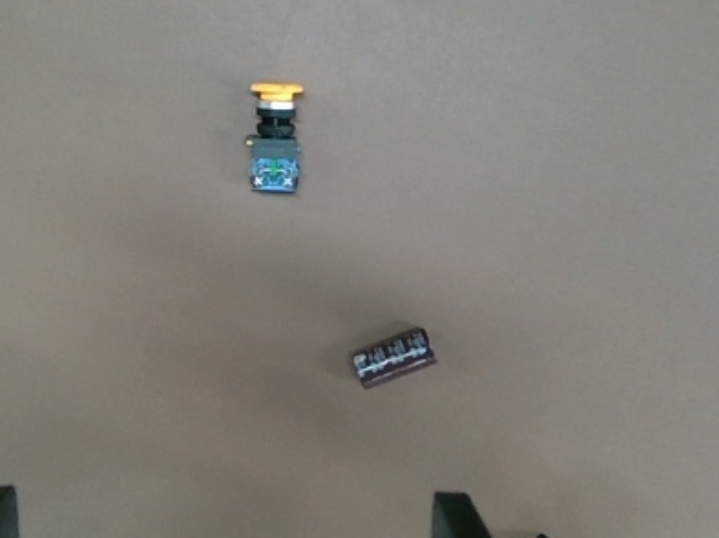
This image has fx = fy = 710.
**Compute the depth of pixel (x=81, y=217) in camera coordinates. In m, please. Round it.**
0.54m.

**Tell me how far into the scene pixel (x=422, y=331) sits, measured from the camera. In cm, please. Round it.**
57cm.

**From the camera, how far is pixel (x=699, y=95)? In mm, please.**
545mm.

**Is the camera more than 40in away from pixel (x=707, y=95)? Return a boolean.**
False

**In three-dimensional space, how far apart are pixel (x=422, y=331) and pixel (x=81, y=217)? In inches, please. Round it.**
11in.

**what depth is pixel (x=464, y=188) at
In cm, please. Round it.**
55cm.

